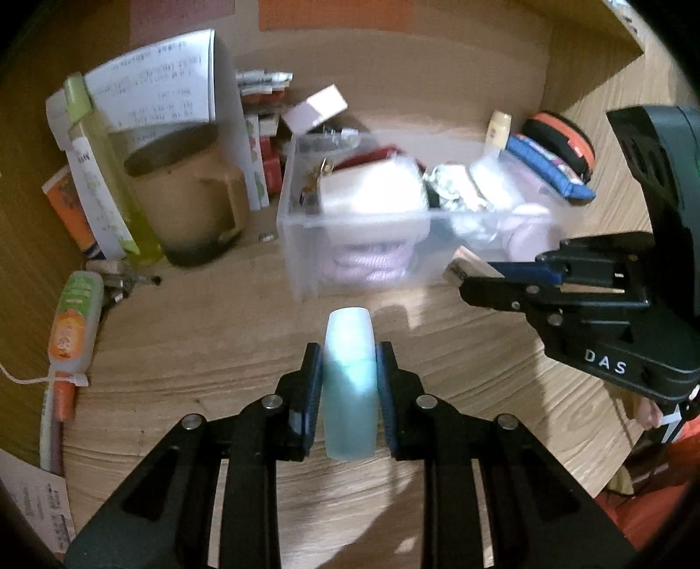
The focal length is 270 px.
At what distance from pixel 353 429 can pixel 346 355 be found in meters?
0.033

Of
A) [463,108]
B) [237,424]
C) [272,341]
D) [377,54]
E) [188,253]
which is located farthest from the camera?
[463,108]

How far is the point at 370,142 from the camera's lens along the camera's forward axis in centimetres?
26.1

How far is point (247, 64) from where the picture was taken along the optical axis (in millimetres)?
240

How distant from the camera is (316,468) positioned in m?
0.123

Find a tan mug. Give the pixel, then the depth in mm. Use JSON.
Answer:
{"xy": [188, 205], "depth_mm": 177}

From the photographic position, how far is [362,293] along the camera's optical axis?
20.9 cm

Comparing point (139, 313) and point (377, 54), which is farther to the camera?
point (377, 54)

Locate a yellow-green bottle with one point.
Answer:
[109,175]

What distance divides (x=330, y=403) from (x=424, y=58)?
44.2 cm

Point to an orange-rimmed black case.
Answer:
[564,140]

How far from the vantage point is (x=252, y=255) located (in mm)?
237

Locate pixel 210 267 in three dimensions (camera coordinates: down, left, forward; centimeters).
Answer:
(-1.5, 13.0, 22.6)

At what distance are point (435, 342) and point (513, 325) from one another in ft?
0.241

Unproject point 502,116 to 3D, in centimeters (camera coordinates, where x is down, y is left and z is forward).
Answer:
(-27.9, -25.6, 33.2)

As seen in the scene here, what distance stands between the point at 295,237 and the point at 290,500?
0.497ft

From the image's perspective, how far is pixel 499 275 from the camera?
14.3 centimetres

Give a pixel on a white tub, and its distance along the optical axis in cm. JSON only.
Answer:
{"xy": [376, 188], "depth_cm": 16.1}

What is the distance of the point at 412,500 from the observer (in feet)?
0.358

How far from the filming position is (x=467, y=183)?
21.6 cm

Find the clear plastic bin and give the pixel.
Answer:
(297, 245)

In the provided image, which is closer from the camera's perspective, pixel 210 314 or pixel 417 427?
pixel 417 427

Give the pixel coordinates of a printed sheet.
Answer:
(157, 87)
